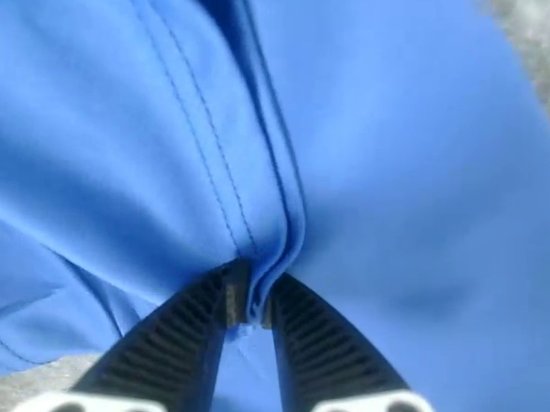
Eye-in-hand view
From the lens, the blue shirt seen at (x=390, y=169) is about 4.6 inches away.
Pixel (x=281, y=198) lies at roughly 4.7 inches from the camera.
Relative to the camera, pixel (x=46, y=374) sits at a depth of 6.5 inches.
